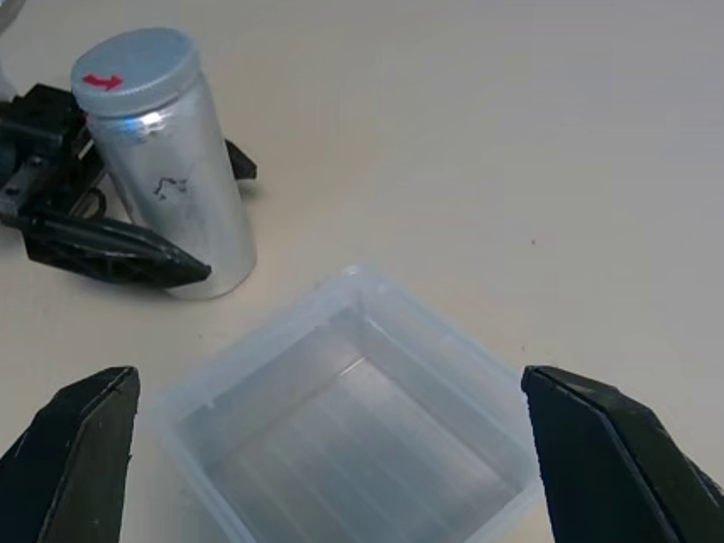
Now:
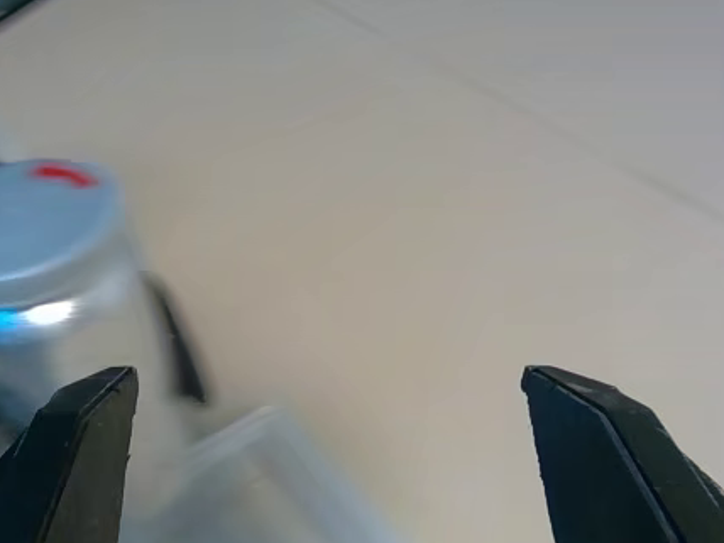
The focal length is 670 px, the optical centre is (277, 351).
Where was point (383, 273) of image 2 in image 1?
[468, 137]
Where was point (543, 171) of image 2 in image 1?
[638, 6]
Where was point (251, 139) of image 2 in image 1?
[303, 39]
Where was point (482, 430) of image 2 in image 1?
[613, 273]
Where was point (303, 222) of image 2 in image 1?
[372, 105]
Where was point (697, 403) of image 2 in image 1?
out of view
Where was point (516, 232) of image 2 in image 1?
[617, 71]
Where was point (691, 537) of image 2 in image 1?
on the gripper
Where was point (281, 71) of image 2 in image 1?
out of view
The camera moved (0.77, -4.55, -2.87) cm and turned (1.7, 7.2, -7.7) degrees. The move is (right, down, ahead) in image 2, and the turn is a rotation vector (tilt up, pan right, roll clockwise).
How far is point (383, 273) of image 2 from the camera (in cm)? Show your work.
In image 1: (468, 137)
Lens distortion: small
With the camera's turn undone = (468, 137) rotated by (-1.7, -7.2, 7.7) degrees = (403, 185)
Parallax in y = 185 - 273 = -88 px
Pixels from centre = 185 - 351 = -166 px
Depth = (focal length * move down - pixels from centre * move ahead) / parallax = (670 * (-4.55) - (-166) * (-2.87)) / (-88) = (-3048.5 - 476.42) / (-88) = -3524.92 / (-88) = 40.1 cm
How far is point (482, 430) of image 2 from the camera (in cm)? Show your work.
In image 1: (613, 273)
Lens distortion: small
With the camera's turn undone = (613, 273) rotated by (-1.7, -7.2, 7.7) degrees = (519, 334)
Parallax in y = 334 - 430 = -96 px
Pixels from centre = 334 - 351 = -17 px
Depth = (focal length * move down - pixels from centre * move ahead) / parallax = (670 * (-4.55) - (-17) * (-2.87)) / (-96) = (-3048.5 - 48.79) / (-96) = -3097.29 / (-96) = 32.3 cm
